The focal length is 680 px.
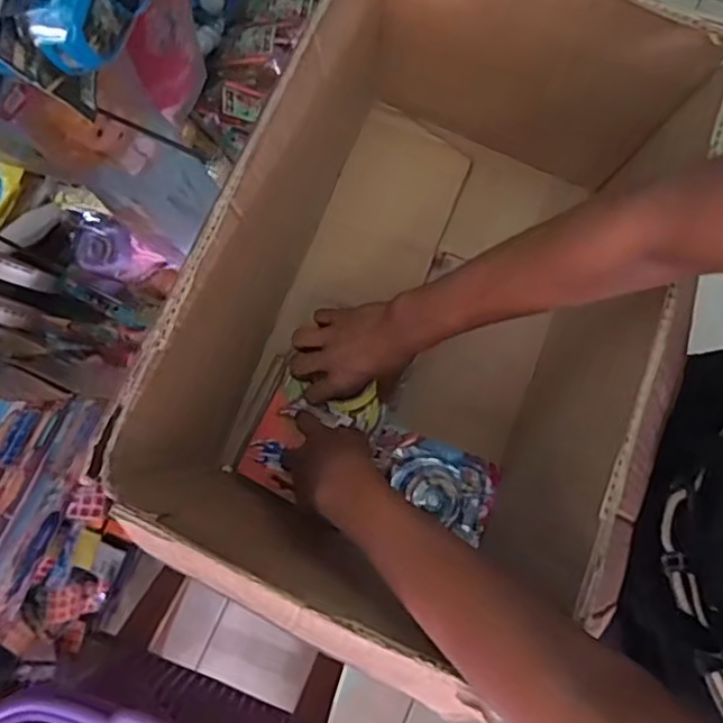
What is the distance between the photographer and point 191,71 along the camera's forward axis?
3.270 ft

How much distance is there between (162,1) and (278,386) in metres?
0.529

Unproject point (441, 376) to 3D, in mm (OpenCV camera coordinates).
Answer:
(82, 11, 693)

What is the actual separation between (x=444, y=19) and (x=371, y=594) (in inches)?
18.04

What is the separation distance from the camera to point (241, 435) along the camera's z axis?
720 mm

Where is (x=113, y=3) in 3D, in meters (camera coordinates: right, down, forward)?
(-0.158, -0.230, 0.409)

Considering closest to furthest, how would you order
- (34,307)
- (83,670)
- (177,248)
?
1. (83,670)
2. (177,248)
3. (34,307)

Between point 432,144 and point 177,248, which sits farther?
point 177,248

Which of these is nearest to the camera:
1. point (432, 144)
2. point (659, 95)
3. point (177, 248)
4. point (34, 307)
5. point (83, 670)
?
point (659, 95)

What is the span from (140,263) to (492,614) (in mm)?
935

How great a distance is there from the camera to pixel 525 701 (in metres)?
0.335

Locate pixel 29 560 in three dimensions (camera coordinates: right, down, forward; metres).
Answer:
(-0.371, 0.216, 0.791)

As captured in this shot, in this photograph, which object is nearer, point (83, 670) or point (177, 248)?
point (83, 670)

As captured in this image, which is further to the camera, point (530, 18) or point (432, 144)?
point (432, 144)

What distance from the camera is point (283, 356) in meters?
0.732

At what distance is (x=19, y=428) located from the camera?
615 mm

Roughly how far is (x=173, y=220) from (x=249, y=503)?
0.453 metres

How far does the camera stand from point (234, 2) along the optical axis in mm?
1223

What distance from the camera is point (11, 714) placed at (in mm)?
497

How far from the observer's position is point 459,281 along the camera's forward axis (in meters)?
0.518

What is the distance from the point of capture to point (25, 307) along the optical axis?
1.114 m

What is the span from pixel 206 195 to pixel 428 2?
18.62 inches

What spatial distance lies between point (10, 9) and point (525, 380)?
53.0 centimetres
